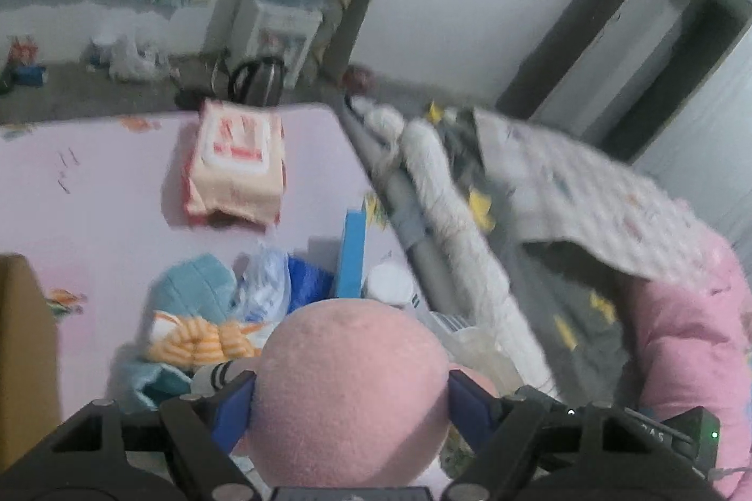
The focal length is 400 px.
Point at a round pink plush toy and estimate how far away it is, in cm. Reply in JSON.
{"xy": [348, 401], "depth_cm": 11.3}
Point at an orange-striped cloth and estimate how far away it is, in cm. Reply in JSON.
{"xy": [194, 344], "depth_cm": 26.5}
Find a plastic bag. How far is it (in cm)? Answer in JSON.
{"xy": [262, 298], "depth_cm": 34.5}
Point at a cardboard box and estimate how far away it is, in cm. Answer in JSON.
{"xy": [19, 411], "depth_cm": 17.3}
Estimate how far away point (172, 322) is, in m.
0.27
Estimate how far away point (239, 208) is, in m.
0.42
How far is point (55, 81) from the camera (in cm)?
110.0
